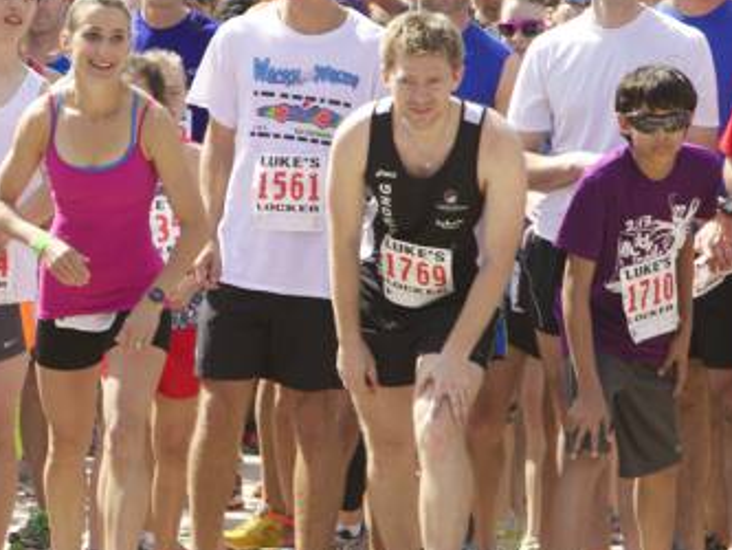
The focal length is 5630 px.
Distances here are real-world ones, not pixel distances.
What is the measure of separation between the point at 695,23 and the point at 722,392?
1.38m

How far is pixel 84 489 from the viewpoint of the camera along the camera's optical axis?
17212 mm

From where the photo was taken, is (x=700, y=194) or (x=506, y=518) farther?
(x=506, y=518)

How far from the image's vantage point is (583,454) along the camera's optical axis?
56.2 ft

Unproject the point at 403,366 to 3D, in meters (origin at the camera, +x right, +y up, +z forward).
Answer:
(0.11, -0.27, 16.86)

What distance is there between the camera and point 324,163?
17.5 metres

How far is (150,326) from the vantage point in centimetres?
1671

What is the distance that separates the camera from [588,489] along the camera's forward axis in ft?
56.3

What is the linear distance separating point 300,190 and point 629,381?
122 cm

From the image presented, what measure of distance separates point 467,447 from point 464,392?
1734 mm

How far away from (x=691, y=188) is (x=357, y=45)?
1.26 m

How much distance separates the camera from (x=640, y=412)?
56.0 ft

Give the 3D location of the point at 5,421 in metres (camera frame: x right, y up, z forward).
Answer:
(-1.13, -0.46, 17.64)

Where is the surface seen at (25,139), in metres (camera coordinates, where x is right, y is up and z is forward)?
(-1.03, 0.41, 17.04)

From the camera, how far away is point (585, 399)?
17.0 m

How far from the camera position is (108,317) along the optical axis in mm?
16967

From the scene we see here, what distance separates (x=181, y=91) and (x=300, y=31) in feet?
2.57

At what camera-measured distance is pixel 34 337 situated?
17927 millimetres

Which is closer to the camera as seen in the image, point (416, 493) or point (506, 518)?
point (416, 493)

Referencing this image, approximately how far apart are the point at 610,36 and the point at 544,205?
61 centimetres

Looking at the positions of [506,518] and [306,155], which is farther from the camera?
[506,518]
